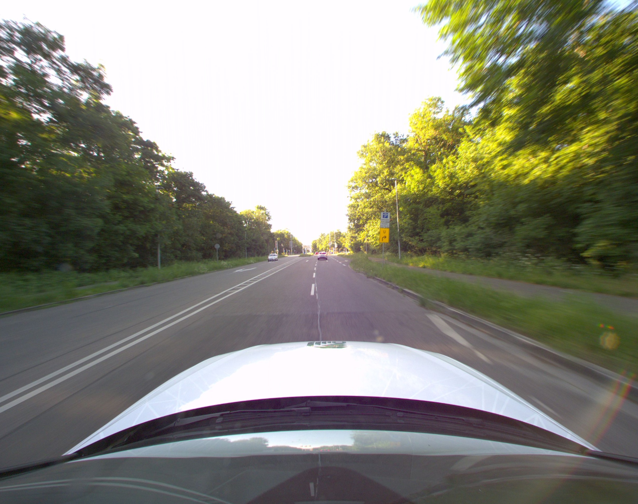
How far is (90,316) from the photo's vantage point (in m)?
6.29

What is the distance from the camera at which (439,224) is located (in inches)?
723

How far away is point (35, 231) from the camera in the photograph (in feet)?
44.3

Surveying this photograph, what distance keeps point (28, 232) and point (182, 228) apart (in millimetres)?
17826

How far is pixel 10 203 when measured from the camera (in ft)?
41.0

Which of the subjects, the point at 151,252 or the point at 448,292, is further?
the point at 151,252

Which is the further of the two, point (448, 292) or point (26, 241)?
point (26, 241)

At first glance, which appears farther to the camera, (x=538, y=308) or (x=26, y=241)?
(x=26, y=241)

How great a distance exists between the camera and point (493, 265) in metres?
10.4

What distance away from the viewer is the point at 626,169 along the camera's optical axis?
735cm

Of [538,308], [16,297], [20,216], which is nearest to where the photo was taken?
[538,308]

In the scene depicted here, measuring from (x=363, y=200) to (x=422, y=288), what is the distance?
2868 centimetres

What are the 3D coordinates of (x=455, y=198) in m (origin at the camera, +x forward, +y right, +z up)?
(21.79, 12.03, 4.64)

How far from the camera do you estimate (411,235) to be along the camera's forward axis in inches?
918

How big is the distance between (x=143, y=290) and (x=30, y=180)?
492 inches

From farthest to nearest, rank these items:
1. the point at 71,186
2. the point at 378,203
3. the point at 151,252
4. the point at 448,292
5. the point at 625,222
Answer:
the point at 378,203 > the point at 151,252 > the point at 71,186 > the point at 625,222 > the point at 448,292

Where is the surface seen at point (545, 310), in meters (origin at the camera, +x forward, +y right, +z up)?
(3.89, 3.62, -0.97)

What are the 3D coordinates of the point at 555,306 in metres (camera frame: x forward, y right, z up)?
(3.67, 3.57, -0.85)

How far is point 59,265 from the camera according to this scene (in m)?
15.1

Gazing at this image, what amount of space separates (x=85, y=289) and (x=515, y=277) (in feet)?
62.9

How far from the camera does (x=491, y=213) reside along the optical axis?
11425mm

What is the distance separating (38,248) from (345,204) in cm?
3169

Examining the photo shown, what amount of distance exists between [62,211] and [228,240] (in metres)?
27.0
